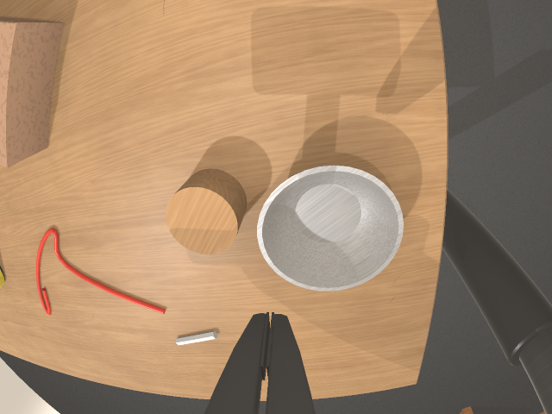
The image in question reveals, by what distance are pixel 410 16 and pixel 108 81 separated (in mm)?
194

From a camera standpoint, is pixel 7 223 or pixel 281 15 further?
pixel 7 223

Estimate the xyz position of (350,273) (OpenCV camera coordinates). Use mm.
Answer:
(49, 44, 185)

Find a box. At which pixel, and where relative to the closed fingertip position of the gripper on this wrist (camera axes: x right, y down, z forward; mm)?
[12,91], offset (-172, -117, 19)

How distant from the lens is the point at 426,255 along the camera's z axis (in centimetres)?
20.1

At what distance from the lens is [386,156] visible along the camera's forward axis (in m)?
0.17

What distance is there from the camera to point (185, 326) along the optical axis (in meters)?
0.26

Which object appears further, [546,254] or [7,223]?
[546,254]

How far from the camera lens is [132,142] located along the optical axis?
0.596ft

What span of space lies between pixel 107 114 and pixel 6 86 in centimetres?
7.9

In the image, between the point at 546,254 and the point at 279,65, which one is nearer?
the point at 279,65

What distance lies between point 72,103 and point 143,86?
0.07 m

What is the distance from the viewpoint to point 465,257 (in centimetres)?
38.5

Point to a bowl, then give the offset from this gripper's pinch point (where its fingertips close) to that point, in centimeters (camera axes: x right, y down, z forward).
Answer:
[329, 228], offset (3.8, -3.0, 8.4)

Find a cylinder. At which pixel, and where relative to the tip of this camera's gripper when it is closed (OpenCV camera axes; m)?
(207,211), offset (-0.037, -0.041, 0.057)

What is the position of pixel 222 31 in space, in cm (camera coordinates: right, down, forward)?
(-3.3, -10.0, 14.6)

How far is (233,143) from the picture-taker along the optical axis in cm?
17.7

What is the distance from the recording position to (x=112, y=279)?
244mm

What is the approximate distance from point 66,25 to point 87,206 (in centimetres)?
14.3

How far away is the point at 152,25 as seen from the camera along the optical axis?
0.15 m
